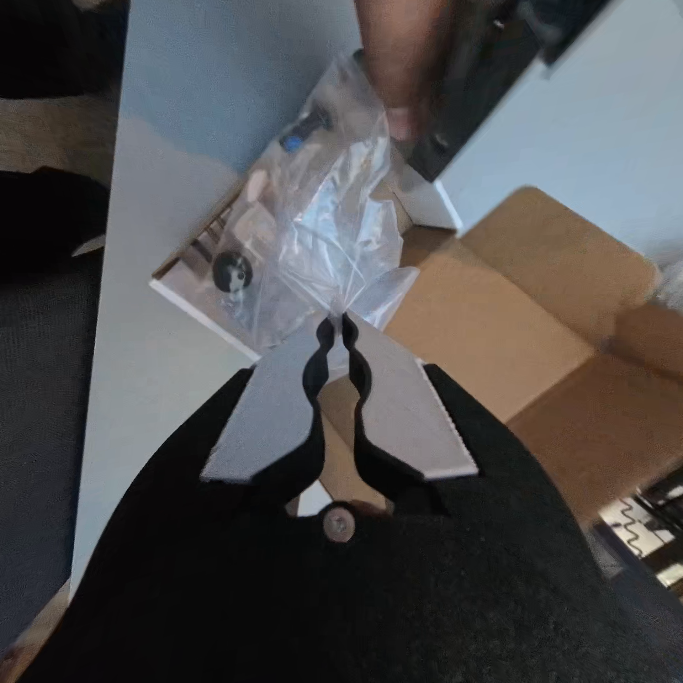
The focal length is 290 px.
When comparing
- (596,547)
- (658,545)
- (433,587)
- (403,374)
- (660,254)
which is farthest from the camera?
(658,545)

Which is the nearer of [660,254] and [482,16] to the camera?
[482,16]

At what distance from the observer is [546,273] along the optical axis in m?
0.15

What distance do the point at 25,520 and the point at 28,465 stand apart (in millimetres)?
71

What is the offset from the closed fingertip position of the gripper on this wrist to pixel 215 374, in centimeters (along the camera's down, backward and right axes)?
(4.4, -10.7, -11.4)

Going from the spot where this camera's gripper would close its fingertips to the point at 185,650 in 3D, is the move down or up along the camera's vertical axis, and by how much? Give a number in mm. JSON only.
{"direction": "down", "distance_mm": 55}

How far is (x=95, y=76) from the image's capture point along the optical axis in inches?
20.09

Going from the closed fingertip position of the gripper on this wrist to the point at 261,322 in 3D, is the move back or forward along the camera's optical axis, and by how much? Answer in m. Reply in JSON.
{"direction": "forward", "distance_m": 0.019}

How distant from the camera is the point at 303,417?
7.7cm

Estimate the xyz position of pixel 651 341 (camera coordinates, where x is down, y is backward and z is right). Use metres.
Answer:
(0.000, -0.125, 0.135)

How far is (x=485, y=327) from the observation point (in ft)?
0.56

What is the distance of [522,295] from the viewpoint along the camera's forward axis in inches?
6.48

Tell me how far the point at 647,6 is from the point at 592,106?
5.1cm

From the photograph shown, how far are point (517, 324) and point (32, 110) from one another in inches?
42.85

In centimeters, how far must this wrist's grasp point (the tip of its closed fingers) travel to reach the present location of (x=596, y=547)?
110.3

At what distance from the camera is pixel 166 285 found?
17.9cm

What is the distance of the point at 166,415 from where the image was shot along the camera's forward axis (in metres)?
0.27

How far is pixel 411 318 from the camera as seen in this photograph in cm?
18.8

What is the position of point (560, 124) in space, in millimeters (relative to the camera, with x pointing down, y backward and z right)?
(-158, -208, 159)

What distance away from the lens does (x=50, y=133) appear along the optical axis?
0.69 meters

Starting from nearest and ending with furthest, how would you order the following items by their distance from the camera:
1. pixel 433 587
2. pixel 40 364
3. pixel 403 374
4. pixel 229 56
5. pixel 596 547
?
pixel 433 587 < pixel 403 374 < pixel 229 56 < pixel 40 364 < pixel 596 547

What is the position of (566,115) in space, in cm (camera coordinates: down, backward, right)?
(-16.2, -20.6, 16.1)

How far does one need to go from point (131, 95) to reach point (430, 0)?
0.16 meters

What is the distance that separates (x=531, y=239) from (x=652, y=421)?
97 mm

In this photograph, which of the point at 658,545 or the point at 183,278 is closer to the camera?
the point at 183,278

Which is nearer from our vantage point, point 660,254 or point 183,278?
point 183,278
